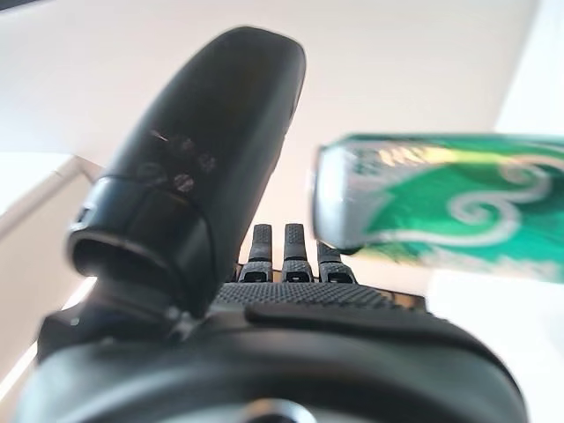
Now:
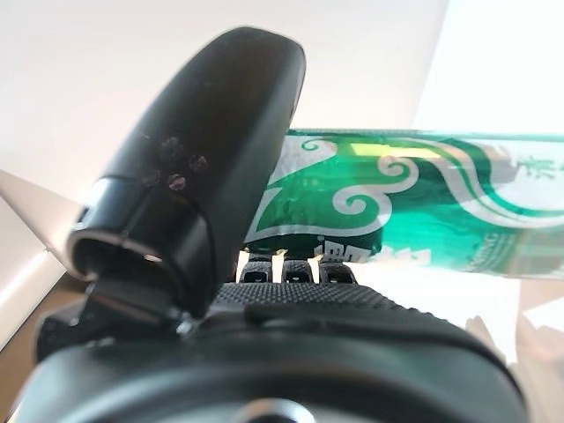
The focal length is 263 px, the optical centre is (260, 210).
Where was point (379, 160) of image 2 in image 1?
[499, 167]
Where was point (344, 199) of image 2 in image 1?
[459, 206]
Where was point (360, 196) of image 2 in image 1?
[482, 204]
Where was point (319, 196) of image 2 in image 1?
[432, 203]
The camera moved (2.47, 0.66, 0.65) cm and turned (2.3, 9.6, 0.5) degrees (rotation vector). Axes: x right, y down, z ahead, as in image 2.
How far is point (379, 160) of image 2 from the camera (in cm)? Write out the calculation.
Same point in image 1: (499, 167)
Lens distortion: small
With the camera's turn undone = (499, 167) rotated by (-2.3, -9.6, -0.5) degrees = (427, 181)
Shift in x = 427 − 379 = 48 px
Pixels from centre = 427 − 260 = 167 px
Depth = (focal length × move right − pixels from centre × move ahead) ÷ shift = (263 × 2.47 − 167 × 0.65) ÷ 48 = (649.61 − 108.55) ÷ 48 = 541.06 ÷ 48 = 11.3 cm
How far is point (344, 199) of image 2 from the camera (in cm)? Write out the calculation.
Same point in image 1: (459, 206)
Lens distortion: small
With the camera's turn undone = (459, 206) rotated by (-2.3, -9.6, -0.5) degrees = (397, 215)
Shift in x = 397 − 344 = 53 px
Pixels from centre = 397 − 260 = 137 px
Depth = (focal length × move right − pixels from centre × move ahead) ÷ shift = (263 × 2.47 − 137 × 0.65) ÷ 53 = (649.61 − 89.05) ÷ 53 = 560.56 ÷ 53 = 10.6 cm
